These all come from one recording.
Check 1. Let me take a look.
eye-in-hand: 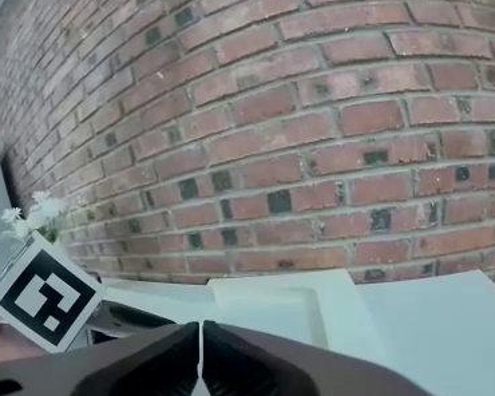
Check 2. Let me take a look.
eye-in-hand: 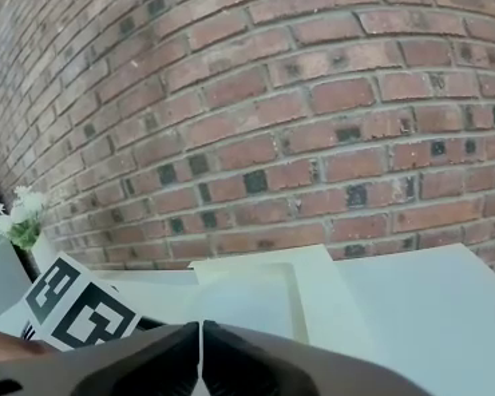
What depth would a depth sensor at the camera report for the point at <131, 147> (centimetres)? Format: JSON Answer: {"answer_cm": 40.1}
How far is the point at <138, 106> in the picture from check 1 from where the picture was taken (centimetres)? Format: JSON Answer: {"answer_cm": 39.5}
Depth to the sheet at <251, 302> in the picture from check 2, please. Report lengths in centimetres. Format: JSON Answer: {"answer_cm": 29.8}
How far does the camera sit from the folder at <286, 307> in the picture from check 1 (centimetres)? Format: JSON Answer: {"answer_cm": 30.8}
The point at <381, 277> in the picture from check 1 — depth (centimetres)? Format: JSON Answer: {"answer_cm": 35.7}
